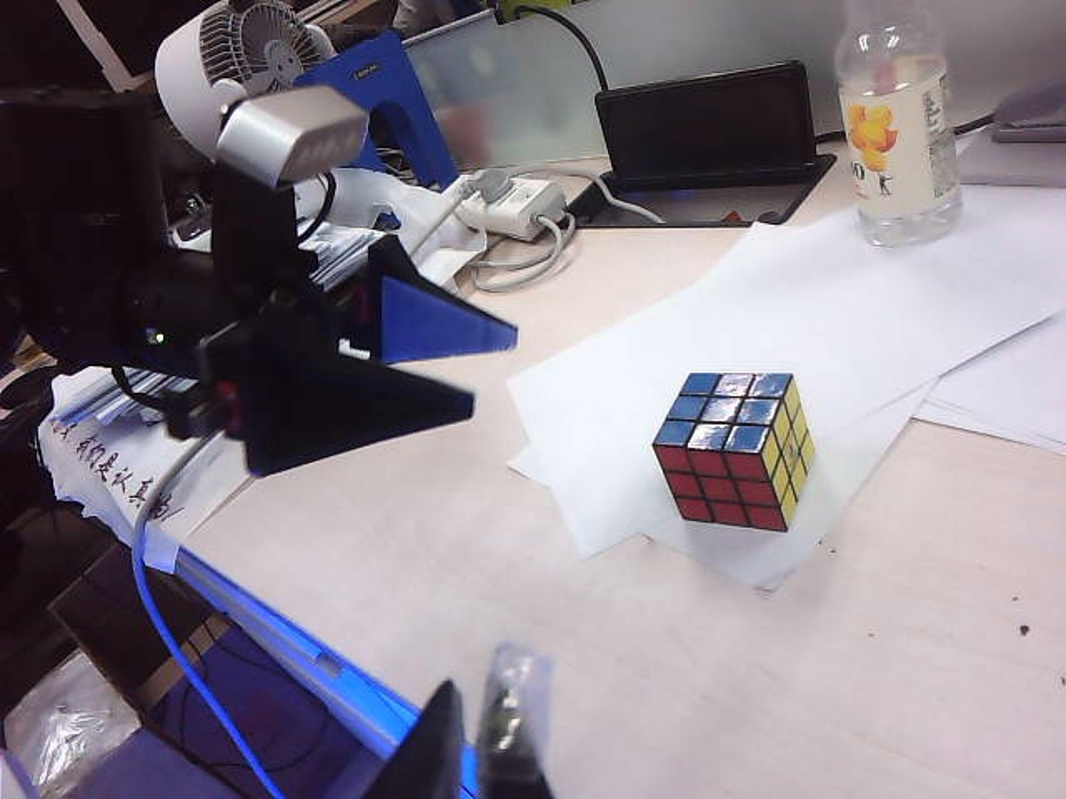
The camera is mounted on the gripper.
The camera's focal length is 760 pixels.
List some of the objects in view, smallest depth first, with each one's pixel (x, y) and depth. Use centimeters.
rubik's cube: [732, 448], 35.8 cm
white paper sheet: [965, 420], 39.1 cm
white paper sheet: [1016, 388], 39.4 cm
clear plastic bottle: [890, 62], 46.7 cm
white paper sheet: [861, 328], 47.8 cm
white paper sheet: [110, 470], 70.8 cm
white power strip: [515, 213], 74.7 cm
blue plastic stand: [377, 74], 92.1 cm
clear plastic bag: [72, 719], 117.3 cm

